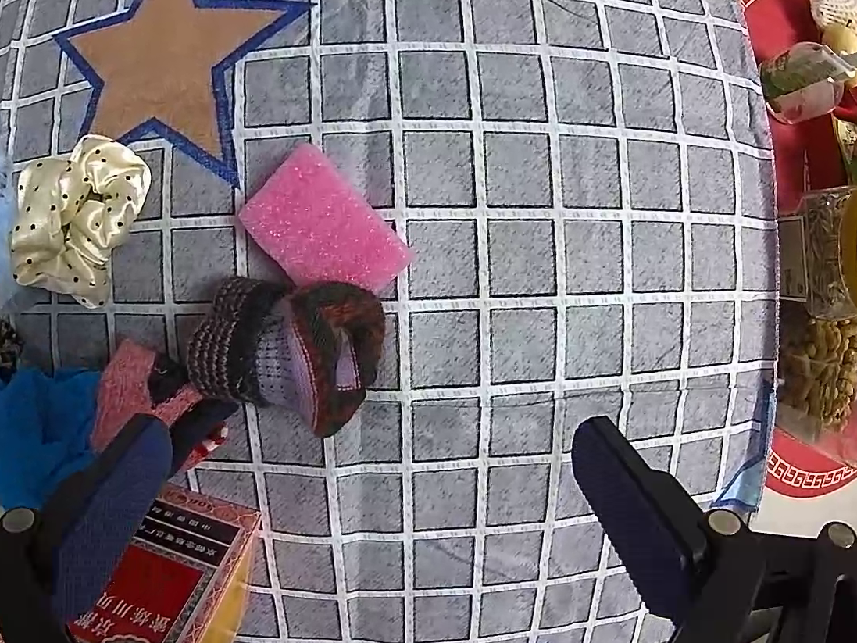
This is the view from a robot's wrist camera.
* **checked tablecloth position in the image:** <520, 135>
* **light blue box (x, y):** Can't see any light blue box.
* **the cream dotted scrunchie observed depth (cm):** 20
